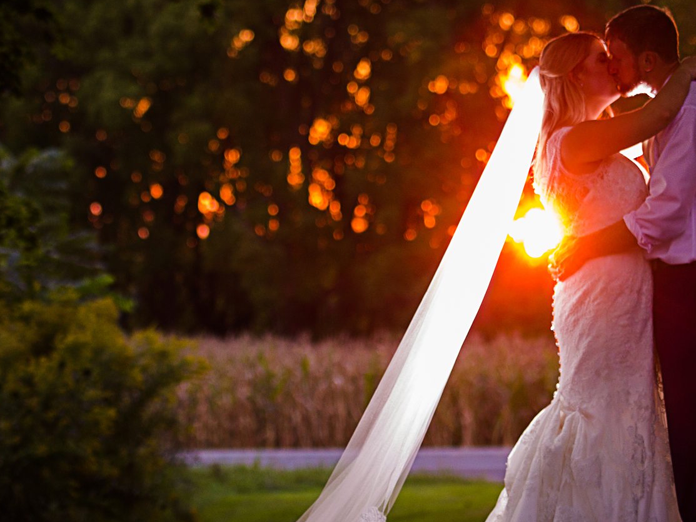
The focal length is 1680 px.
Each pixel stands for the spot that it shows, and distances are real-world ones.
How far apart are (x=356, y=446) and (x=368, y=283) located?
118 feet

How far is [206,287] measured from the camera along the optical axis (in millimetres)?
51813

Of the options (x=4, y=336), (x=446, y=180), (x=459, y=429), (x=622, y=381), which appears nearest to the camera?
(x=622, y=381)

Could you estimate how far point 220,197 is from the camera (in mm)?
45033

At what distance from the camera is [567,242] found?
23.4 ft

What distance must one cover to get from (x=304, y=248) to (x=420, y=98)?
5.49 meters

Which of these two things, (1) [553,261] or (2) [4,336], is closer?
(1) [553,261]

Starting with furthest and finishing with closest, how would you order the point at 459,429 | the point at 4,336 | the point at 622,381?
1. the point at 459,429
2. the point at 4,336
3. the point at 622,381

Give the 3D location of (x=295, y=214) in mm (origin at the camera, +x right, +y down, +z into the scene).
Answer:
(-1347, -1213, 44163)

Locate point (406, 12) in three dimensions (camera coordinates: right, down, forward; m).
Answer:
(1.45, -6.20, 41.73)

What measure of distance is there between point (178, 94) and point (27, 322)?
1224 inches

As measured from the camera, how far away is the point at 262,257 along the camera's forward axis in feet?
142

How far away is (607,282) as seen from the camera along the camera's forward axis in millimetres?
6939

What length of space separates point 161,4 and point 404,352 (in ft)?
122

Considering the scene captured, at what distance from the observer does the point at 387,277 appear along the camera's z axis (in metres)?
43.0

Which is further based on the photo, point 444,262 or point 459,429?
point 459,429

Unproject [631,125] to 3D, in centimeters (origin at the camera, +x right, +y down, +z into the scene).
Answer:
(117, -56, 687)

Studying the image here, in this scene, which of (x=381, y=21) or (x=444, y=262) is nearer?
(x=444, y=262)

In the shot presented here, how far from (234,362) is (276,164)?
17.9 meters

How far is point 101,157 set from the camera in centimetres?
4812

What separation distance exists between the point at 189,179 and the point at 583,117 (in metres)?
40.1

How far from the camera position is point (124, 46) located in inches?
1724

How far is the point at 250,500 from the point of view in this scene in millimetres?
17607
